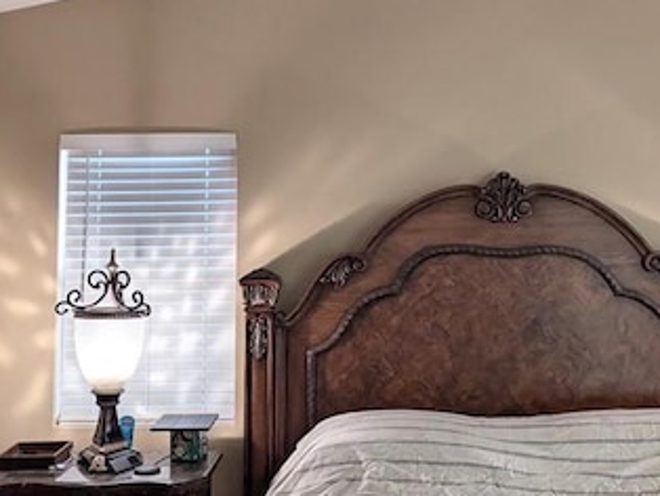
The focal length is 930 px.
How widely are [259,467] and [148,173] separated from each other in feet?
4.00

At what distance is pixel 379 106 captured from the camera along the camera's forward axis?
366 cm

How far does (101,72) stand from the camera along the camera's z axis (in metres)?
3.74

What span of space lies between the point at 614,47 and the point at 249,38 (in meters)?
1.46

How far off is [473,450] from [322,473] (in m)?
0.49

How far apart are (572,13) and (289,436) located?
1.97 m

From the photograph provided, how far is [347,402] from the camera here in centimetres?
350

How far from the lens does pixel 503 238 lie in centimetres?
352

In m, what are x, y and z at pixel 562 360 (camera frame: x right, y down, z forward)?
(0.86, 0.41, 3.45)

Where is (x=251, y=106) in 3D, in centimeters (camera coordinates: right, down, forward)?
(-31, -56, 370)

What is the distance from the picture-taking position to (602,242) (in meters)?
3.49

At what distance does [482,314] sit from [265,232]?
2.94ft

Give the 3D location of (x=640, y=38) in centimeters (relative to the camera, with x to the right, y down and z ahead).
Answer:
(123, -83, 360)

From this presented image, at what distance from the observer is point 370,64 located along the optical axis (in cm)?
367

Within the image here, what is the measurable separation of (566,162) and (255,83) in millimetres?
1268

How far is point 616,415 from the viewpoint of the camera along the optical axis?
3.23m

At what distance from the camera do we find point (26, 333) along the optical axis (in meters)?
3.74

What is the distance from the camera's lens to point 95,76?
3745 mm
